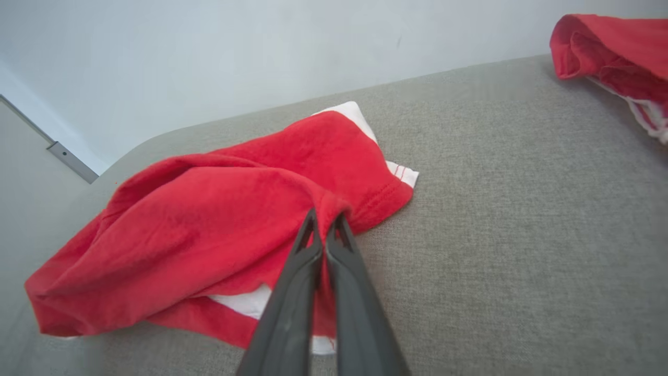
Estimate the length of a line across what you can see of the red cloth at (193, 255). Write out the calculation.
Real span ≈ 21.7 cm
Edge pixels: (111, 330), (347, 119)
Apparent span = √((347 − 111)² + (330 − 119)²) = 317 px
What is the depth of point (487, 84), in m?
0.256
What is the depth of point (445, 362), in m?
0.116
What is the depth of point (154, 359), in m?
0.169
